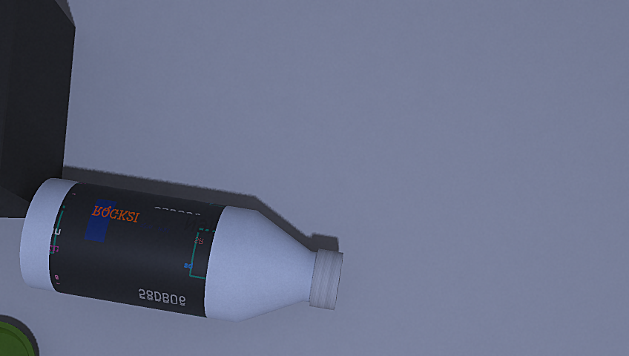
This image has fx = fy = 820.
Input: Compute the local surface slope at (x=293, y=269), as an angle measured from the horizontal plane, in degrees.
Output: 28°
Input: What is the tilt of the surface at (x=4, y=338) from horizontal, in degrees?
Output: 0°
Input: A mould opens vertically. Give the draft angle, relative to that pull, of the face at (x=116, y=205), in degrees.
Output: 55°
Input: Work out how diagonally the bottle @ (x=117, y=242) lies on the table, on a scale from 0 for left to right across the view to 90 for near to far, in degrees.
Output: 10°
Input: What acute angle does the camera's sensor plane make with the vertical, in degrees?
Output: 76°
